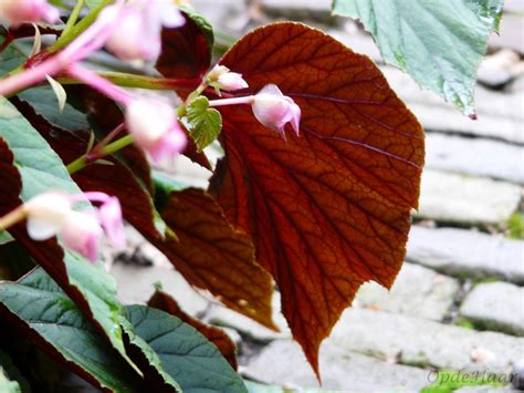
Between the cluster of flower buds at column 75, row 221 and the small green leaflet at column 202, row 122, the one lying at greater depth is the small green leaflet.
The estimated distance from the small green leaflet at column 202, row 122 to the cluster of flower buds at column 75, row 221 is 17cm.
